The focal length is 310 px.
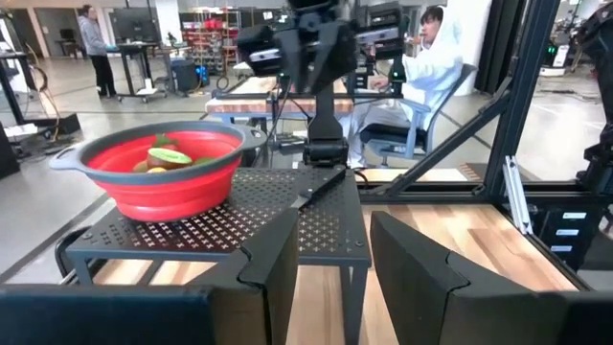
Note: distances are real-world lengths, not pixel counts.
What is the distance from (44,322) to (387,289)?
7.8cm

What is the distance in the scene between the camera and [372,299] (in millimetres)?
430

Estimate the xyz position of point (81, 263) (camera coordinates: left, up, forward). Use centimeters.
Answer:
(24.2, -9.4, 32.7)

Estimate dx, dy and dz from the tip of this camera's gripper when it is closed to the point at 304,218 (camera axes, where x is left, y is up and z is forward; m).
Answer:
(0.015, -0.033, 0.261)

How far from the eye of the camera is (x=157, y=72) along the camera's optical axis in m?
5.44

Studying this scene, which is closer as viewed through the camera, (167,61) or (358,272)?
(358,272)

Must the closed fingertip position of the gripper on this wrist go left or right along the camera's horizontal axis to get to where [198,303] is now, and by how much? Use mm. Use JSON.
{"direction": "left", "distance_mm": 23}

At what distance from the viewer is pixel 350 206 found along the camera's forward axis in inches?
15.57

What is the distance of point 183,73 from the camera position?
16.768ft

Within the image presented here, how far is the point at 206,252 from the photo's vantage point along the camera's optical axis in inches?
12.42

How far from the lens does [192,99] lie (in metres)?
4.86

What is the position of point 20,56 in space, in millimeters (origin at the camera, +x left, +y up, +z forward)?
(2861, 1182, 3057)

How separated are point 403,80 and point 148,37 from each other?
454.9 cm

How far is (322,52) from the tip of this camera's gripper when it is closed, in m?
0.24

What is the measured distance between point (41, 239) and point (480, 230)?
237.1 centimetres

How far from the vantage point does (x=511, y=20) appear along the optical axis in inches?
187.42

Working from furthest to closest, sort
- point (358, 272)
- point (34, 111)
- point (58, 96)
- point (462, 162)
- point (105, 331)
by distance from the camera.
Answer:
point (58, 96)
point (34, 111)
point (462, 162)
point (358, 272)
point (105, 331)

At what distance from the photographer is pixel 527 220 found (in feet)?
1.89

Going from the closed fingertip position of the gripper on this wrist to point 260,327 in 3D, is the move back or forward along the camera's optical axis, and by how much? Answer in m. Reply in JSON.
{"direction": "back", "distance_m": 0.054}

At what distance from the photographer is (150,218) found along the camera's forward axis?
0.34 m

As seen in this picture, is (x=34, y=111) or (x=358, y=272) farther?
(x=34, y=111)

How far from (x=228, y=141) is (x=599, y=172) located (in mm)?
766

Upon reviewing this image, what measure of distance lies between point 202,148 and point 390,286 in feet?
1.36

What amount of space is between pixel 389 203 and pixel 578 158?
126.89 inches

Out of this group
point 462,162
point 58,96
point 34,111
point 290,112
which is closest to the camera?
point 290,112

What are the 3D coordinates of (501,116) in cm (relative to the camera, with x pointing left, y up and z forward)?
(-36.8, 11.2, 58.7)

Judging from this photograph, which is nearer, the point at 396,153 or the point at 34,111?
the point at 396,153
